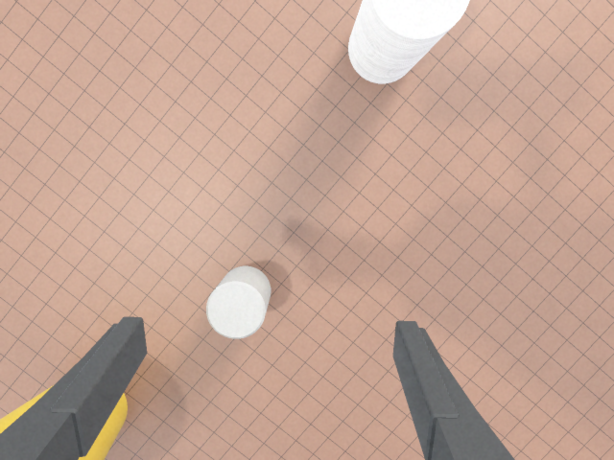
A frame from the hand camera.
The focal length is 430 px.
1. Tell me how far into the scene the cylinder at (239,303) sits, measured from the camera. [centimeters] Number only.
22.5
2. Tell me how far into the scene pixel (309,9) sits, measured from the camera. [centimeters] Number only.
24.9
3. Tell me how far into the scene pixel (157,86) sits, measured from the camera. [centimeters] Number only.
25.3
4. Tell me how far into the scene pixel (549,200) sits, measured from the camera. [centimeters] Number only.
26.4
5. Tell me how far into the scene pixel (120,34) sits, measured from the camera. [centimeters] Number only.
24.9
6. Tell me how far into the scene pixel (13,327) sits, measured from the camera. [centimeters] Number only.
26.9
